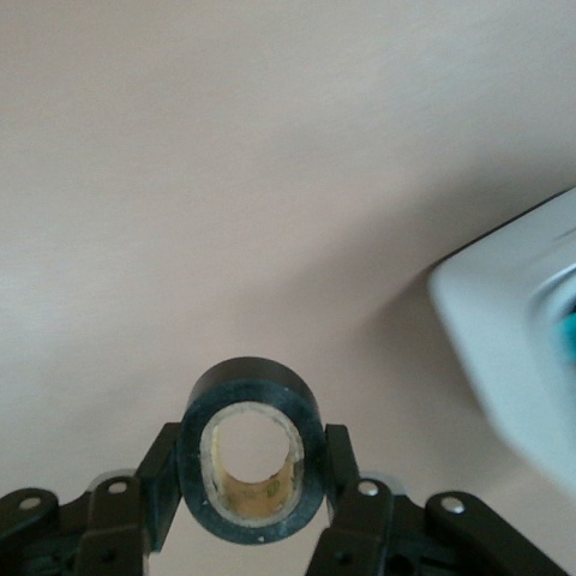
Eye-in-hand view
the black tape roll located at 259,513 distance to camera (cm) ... 15
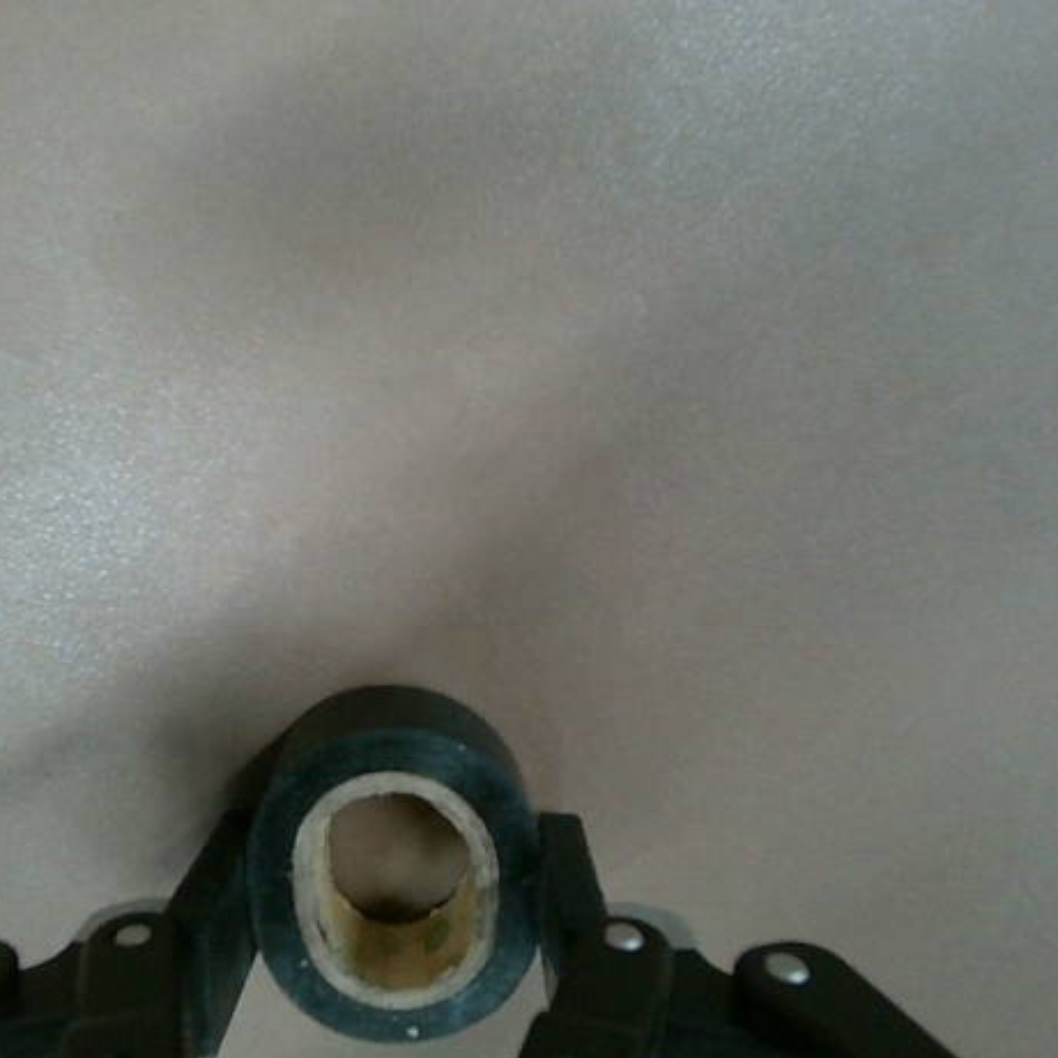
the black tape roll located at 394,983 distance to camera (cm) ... 14
